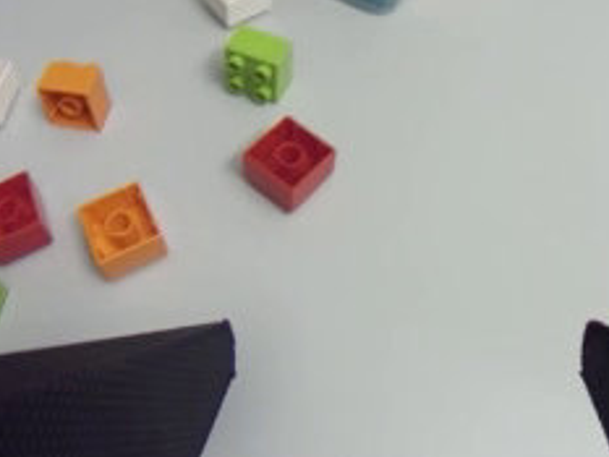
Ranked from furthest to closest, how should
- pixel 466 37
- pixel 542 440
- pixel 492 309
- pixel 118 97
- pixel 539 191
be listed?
pixel 466 37
pixel 118 97
pixel 539 191
pixel 492 309
pixel 542 440

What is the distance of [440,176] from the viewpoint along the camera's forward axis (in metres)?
0.300

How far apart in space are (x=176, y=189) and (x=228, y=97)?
6.3cm

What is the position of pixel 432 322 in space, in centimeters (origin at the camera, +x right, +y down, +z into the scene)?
(5.7, 4.3, 26.3)

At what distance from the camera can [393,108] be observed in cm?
32.0

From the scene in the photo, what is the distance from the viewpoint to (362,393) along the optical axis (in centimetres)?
24.7

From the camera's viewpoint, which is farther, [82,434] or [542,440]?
[542,440]

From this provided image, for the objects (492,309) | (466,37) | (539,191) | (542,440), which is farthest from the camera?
(466,37)

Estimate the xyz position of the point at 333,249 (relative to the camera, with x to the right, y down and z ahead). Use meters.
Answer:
(0.013, 0.010, 0.279)

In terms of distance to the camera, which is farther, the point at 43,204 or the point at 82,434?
the point at 43,204

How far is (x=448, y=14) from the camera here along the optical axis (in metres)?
0.360

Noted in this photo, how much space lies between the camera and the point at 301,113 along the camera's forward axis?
31.6cm

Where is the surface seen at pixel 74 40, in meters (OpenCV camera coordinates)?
(-0.147, -0.112, 0.338)

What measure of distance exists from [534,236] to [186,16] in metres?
0.242

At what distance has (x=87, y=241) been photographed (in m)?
0.277

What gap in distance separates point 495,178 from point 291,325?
0.433 ft

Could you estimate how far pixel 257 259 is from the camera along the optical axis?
0.904 feet

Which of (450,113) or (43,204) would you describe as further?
(450,113)

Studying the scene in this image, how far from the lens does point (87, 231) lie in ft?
0.839

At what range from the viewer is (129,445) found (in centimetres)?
7.4

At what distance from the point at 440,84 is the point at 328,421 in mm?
199

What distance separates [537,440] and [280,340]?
0.397 ft

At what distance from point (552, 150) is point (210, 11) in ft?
0.733
